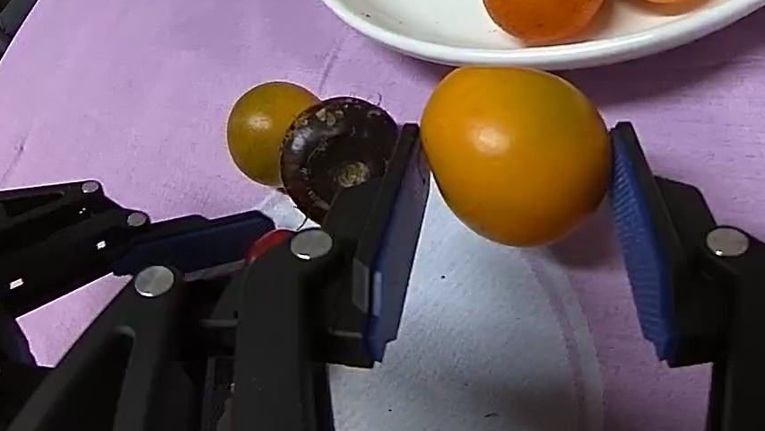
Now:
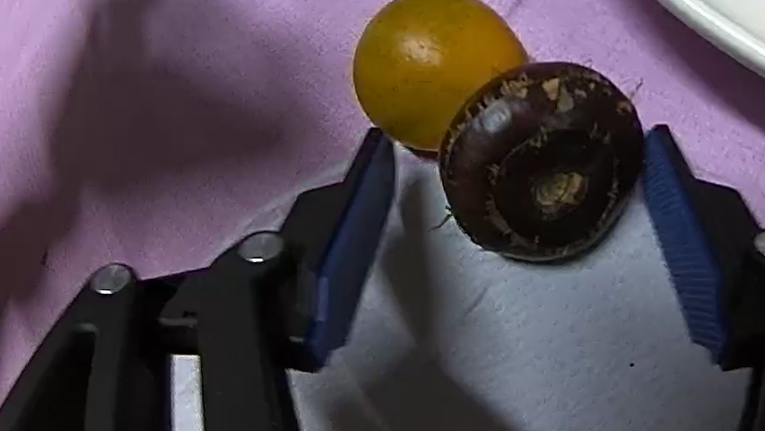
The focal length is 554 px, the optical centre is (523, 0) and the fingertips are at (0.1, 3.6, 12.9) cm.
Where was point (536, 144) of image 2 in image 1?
[321, 149]
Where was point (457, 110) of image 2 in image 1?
[279, 147]
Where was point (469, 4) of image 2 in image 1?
[280, 86]
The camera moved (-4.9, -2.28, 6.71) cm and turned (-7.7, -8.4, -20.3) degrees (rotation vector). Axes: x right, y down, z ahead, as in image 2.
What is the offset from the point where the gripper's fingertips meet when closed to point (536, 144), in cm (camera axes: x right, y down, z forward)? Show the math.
Same point in image 1: (321, 149)
Lens distortion: too large to triangulate
Estimated depth ≈ 10.0 cm
Right of the camera = (x − centre x) × depth ÷ focal length = (536 − 523) × 10.0 ÷ 554 = 0.2 cm
Down from the camera = (y − centre y) × depth ÷ focal length = (144 − 0) × 10.0 ÷ 554 = 2.6 cm
Offset = (right, down, depth) − fingertips = (0.2, 2.6, 10.0) − (0.1, 3.6, 12.9) = (0.1, -1.0, -2.9) cm
Is that point where the fingertips would close? maybe
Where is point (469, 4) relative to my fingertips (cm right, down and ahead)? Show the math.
Same point in image 1: (280, 86)
Lens distortion: too large to triangulate
Estimated depth ≈ 12.7 cm
Right of the camera = (x − centre x) × depth ÷ focal length = (469 − 523) × 12.7 ÷ 554 = -1.2 cm
Down from the camera = (y − centre y) × depth ÷ focal length = (4 − 0) × 12.7 ÷ 554 = 0.1 cm
Offset = (right, down, depth) − fingertips = (-1.2, 0.1, 12.7) − (0.1, 3.6, 12.9) = (-1.3, -3.5, -0.2) cm
Is that point where the fingertips would close? no
